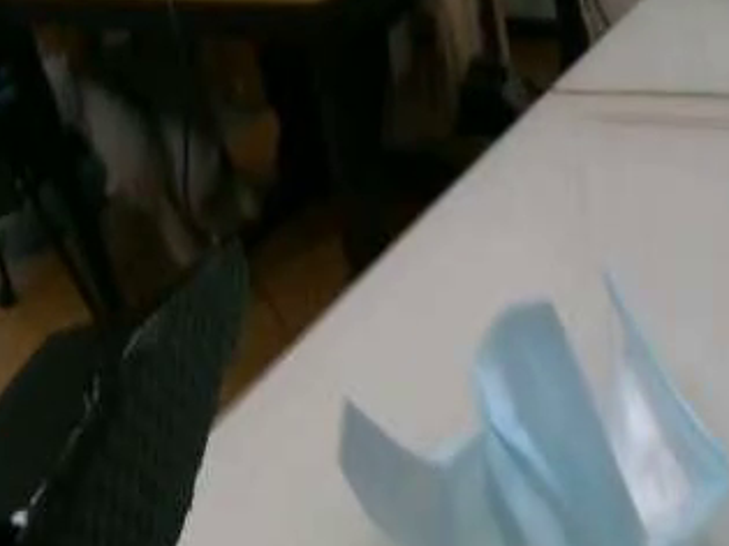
A string stretched from pixel column 607, row 505 to pixel column 713, row 204 would measure 21.6 cm.
A string stretched from pixel column 278, row 183 to pixel column 137, row 17 would measure 97.5 cm.
A string stretched from pixel column 447, row 480 to pixel column 133, row 200 would measure 172.2 cm.
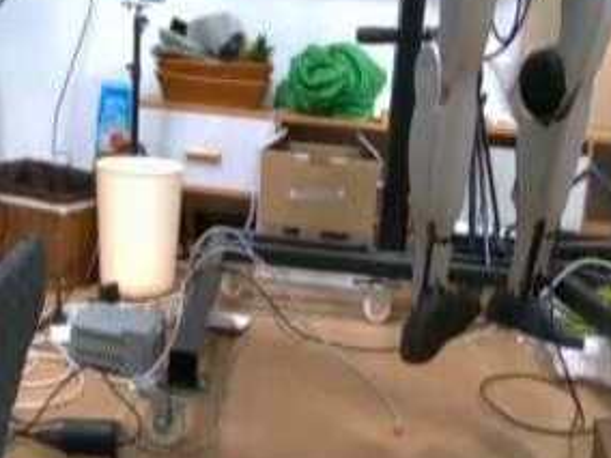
A string stretched from pixel column 153, row 127 to pixel column 594, row 5 would measure 154.5 cm.
A string stretched from pixel column 386, row 183 to pixel column 244, row 342 would measure 56.8 cm.
A string stretched from pixel column 192, row 433 to pixel column 450, row 188 would measure 58.4 cm.
